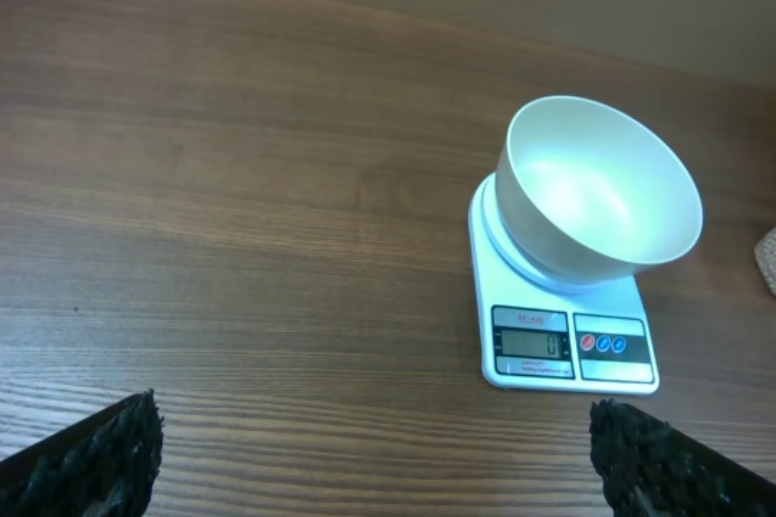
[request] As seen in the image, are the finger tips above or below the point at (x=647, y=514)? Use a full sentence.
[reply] The finger tips appear above the point at (x=647, y=514) in the image.
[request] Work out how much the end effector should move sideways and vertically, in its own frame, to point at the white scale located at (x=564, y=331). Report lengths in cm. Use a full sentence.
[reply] In the end effector's frame, pointing the fingers straight at the white scale located at (x=564, y=331) calls for a shift of 14.3 cm to the right and 14.6 cm down.
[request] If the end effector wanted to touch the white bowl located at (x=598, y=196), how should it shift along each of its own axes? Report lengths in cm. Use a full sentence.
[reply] The TCP reaches the white bowl located at (x=598, y=196) after a tool-frame translation of 19.5 cm to the right, 6.4 cm down and 34.2 cm forward.
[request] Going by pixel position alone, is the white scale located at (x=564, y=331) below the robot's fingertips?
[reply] No.
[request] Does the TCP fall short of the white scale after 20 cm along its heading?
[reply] yes
